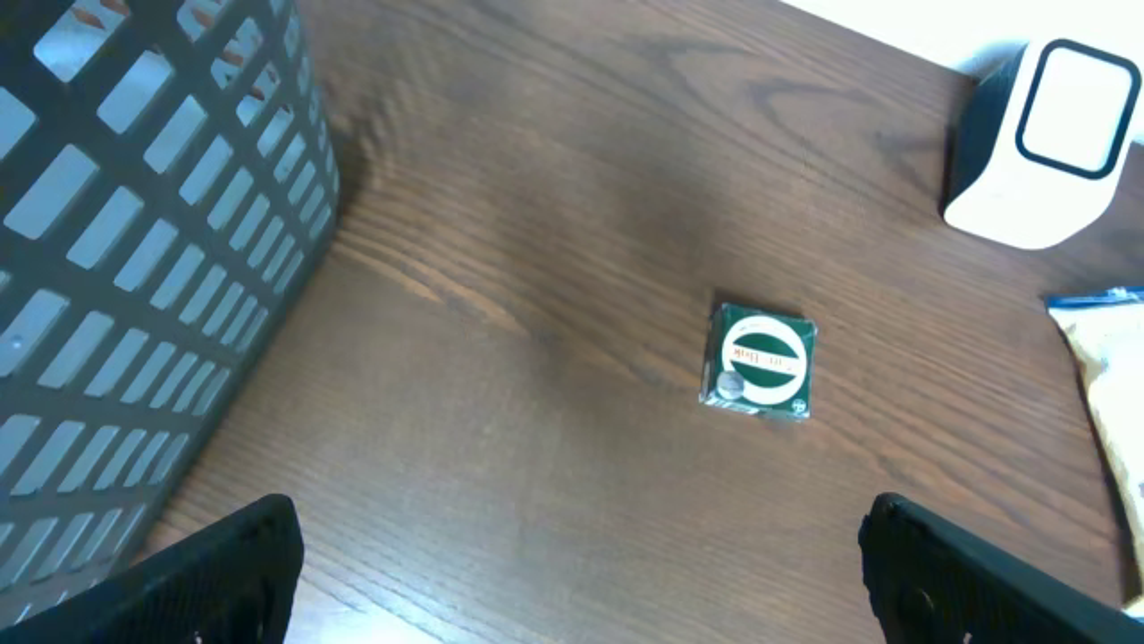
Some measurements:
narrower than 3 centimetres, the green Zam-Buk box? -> no
